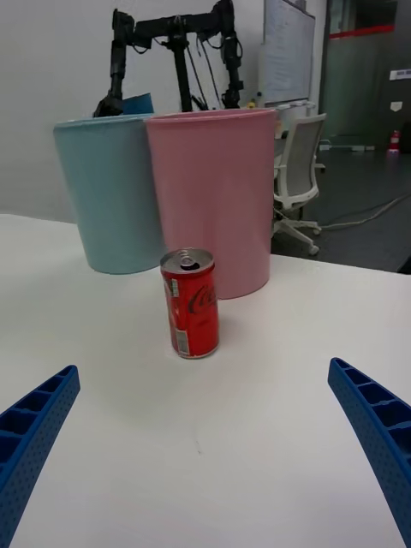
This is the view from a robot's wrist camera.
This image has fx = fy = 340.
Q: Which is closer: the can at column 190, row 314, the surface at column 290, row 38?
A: The can at column 190, row 314, it seems.
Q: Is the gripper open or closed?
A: Open
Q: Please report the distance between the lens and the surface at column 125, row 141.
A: Its depth is about 17.5 inches.
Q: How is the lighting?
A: Bright and even in the foreground, dimmer at the back right
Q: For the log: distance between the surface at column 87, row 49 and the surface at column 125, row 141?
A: 68.2 inches or so.
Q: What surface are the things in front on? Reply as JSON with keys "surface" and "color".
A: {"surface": "table", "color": "white"}
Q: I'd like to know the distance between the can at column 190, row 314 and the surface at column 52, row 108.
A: The distance is about 68.3 inches.
